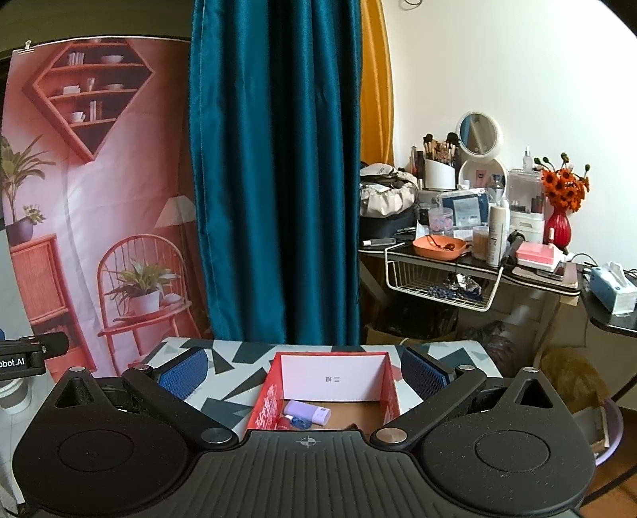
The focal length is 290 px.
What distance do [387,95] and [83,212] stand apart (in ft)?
4.198

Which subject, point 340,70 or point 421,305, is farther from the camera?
point 421,305

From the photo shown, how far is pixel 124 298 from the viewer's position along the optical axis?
105.0 cm

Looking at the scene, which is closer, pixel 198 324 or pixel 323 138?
pixel 323 138

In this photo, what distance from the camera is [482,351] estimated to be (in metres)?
0.716

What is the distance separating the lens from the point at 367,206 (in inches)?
34.62

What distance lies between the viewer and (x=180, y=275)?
122.8 centimetres

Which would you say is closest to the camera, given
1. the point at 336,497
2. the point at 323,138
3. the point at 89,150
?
the point at 336,497

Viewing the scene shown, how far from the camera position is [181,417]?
2.39 inches

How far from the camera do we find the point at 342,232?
837 millimetres

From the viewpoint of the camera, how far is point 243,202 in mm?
697

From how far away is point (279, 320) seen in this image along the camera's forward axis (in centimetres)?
85.5

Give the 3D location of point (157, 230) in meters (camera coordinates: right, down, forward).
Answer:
(-0.609, -0.199, 1.107)

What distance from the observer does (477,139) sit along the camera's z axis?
2.973ft

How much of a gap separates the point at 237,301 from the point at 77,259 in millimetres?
673

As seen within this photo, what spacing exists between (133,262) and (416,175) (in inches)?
46.37

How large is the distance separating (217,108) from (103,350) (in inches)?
39.96

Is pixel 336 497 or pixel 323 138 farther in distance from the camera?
pixel 323 138

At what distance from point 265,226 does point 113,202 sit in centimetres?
68.8

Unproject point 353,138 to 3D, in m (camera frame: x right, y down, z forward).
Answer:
(0.138, -0.407, 0.790)

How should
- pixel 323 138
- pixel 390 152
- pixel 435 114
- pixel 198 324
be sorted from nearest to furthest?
pixel 323 138 → pixel 435 114 → pixel 390 152 → pixel 198 324

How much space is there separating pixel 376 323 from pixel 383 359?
0.638m

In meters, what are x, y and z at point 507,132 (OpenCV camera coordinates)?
(0.769, -0.561, 0.843)
